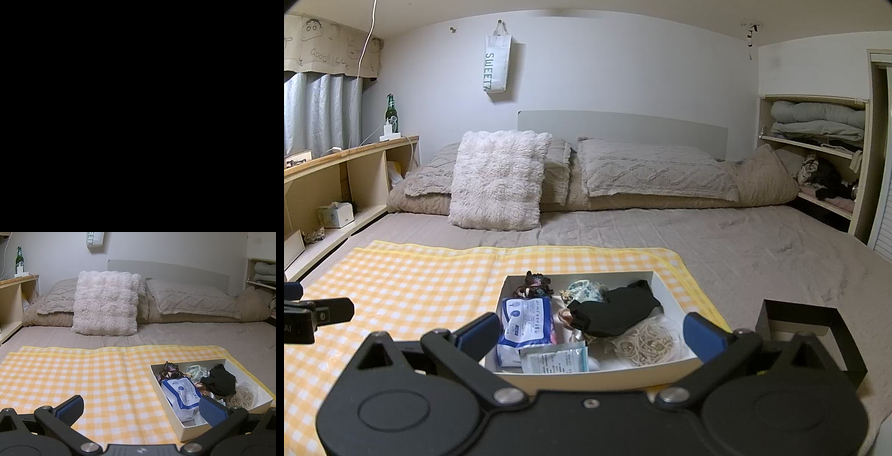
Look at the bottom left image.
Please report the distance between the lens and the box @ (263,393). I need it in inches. Its depth is about 17 inches.
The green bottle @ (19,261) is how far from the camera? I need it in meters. Roughly 1.01 meters from the viewpoint.
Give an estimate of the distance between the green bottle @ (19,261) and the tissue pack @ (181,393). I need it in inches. I'd say 56 inches.
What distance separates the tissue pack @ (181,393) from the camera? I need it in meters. It's 0.40 meters away.
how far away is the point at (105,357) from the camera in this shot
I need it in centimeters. Estimated at 69 centimeters.
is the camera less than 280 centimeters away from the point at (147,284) Yes
